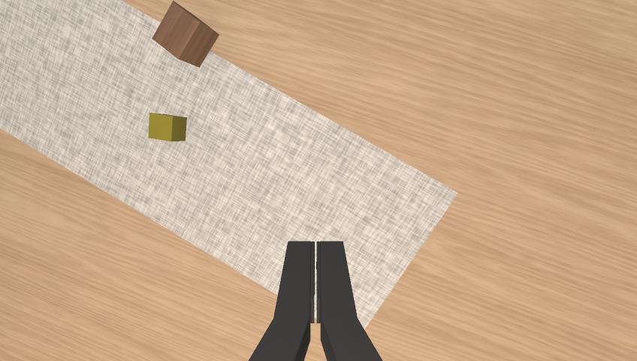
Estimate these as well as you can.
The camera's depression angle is 78°.
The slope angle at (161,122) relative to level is 0°.
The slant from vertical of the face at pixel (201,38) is 0°.
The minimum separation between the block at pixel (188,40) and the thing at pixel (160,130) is 5.7 cm.
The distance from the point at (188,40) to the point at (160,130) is 9.7 cm.
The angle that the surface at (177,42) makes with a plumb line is 90°.
